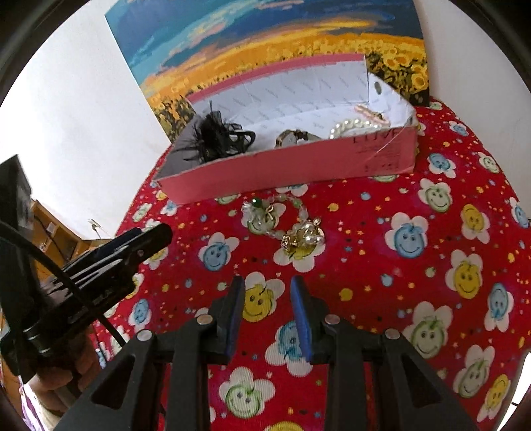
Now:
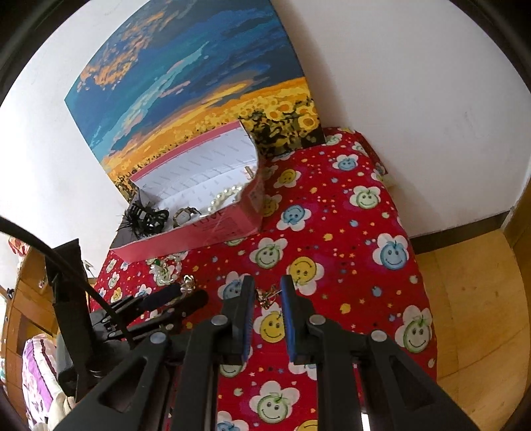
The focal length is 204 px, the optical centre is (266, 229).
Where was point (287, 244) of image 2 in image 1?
[450, 189]
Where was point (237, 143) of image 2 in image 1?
[350, 78]
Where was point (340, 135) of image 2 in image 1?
[440, 104]
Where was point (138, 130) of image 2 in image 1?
[213, 41]
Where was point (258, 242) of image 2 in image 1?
[419, 181]
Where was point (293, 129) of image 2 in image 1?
[405, 83]
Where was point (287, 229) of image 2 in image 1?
[442, 174]
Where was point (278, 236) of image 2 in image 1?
[436, 179]
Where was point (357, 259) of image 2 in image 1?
[505, 214]
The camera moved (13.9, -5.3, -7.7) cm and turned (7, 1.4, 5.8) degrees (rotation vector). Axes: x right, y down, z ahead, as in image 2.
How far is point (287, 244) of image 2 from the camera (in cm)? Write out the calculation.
Same point in image 1: (450, 189)
Lens distortion: too large to triangulate
Depth by eye ≈ 21.2 cm
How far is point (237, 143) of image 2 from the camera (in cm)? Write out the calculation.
Same point in image 1: (350, 78)
Lens distortion: too large to triangulate
Depth by eye ≈ 31.0 cm
